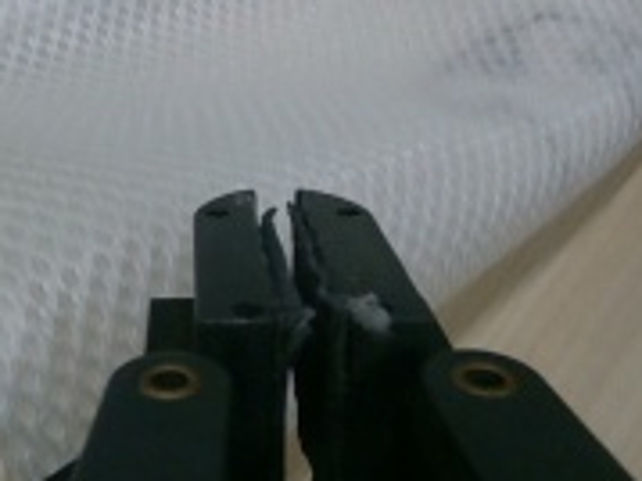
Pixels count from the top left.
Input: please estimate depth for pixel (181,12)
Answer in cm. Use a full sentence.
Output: The picture puts pixel (181,12) at a depth of 19.1 centimetres.
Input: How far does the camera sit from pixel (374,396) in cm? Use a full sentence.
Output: From the lens, pixel (374,396) is about 7.8 centimetres away.
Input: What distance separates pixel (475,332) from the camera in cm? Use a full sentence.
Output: From the lens, pixel (475,332) is about 17.0 centimetres away.
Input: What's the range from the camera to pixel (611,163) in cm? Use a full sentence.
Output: Seen from the camera, pixel (611,163) lies at a depth of 19.5 centimetres.
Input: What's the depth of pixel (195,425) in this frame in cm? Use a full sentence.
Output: Pixel (195,425) is at a depth of 6.5 centimetres.
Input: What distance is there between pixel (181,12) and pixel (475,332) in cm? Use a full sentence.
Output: The actual distance between pixel (181,12) and pixel (475,332) is close to 10.4 centimetres.
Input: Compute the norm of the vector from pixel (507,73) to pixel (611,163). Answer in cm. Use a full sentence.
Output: The estimated distance from pixel (611,163) to pixel (507,73) is 3.2 centimetres.
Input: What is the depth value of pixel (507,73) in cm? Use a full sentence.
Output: Pixel (507,73) appears at a camera distance of 19.5 centimetres.
